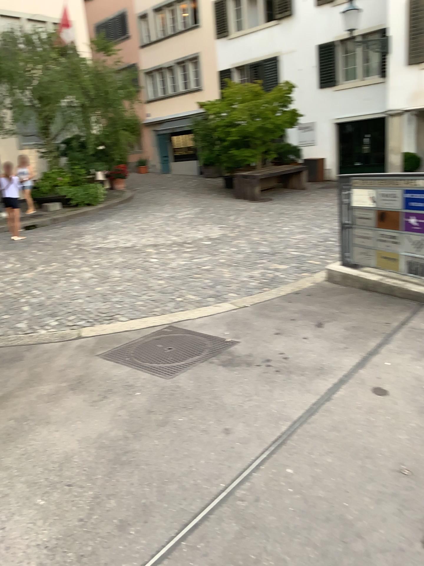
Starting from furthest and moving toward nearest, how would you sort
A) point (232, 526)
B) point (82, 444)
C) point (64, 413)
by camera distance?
1. point (64, 413)
2. point (82, 444)
3. point (232, 526)

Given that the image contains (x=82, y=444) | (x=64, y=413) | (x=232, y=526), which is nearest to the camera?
(x=232, y=526)

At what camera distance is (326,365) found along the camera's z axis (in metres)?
3.20

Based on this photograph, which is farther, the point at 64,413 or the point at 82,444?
the point at 64,413

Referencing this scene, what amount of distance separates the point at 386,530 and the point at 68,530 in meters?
1.24

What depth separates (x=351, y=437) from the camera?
235cm

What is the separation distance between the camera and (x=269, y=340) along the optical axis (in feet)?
12.4

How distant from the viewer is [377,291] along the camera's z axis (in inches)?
186

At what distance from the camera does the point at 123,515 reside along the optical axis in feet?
6.41

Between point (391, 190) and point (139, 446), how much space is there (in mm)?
3390

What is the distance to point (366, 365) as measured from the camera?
313 cm

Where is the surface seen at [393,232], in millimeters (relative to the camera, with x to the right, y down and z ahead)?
(1723, -470, 4492)

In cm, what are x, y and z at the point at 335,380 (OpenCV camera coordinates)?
(77, 62, 296)

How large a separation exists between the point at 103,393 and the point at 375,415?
1.67m

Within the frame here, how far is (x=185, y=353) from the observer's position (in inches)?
144

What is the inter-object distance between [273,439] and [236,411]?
14.3 inches

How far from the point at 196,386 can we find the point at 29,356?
160 centimetres

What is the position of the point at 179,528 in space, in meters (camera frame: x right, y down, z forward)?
(-0.13, 0.98, 1.86)

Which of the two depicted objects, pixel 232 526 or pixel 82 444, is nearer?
pixel 232 526

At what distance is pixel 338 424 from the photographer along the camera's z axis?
247 centimetres

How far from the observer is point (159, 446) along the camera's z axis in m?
2.41

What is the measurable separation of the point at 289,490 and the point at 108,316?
313cm
